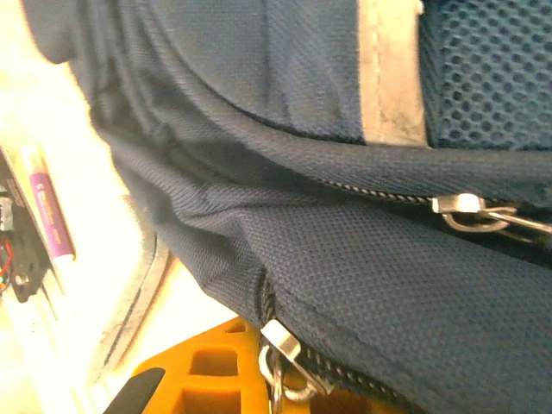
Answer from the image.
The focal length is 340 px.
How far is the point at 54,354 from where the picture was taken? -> 0.328 m
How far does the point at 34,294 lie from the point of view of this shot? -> 0.353 m
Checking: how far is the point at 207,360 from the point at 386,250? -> 0.044 m
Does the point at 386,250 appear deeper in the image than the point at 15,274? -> no
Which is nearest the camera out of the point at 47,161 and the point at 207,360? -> the point at 207,360
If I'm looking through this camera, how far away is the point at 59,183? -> 0.321 m
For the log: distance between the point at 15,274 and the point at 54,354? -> 0.102 m
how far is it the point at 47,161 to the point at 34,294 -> 0.141 m
